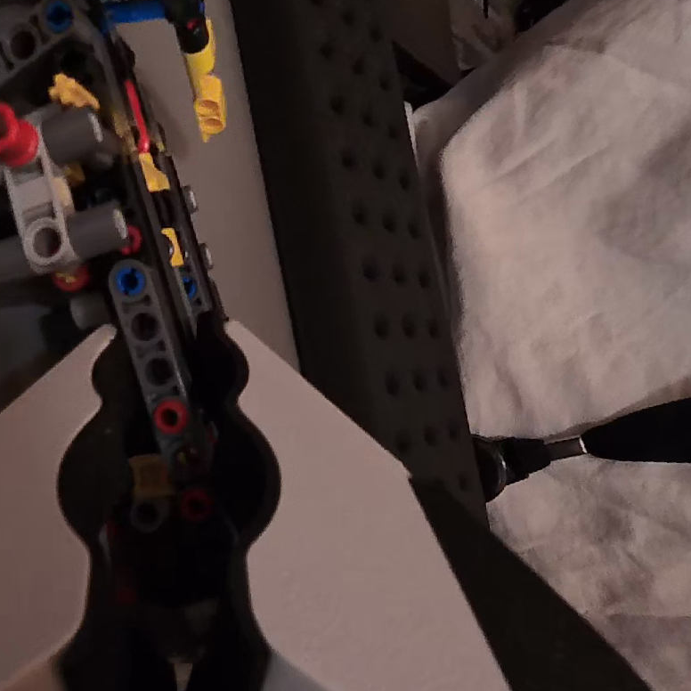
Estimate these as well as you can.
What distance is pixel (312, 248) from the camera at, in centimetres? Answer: Approx. 26.4 centimetres
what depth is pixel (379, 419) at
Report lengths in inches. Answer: Approx. 10.2 inches
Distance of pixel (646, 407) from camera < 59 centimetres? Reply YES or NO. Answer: YES
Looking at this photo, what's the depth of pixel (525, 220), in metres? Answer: Approx. 0.356 metres
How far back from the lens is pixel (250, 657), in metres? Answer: Approx. 0.070 metres
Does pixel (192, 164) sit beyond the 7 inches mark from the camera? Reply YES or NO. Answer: YES
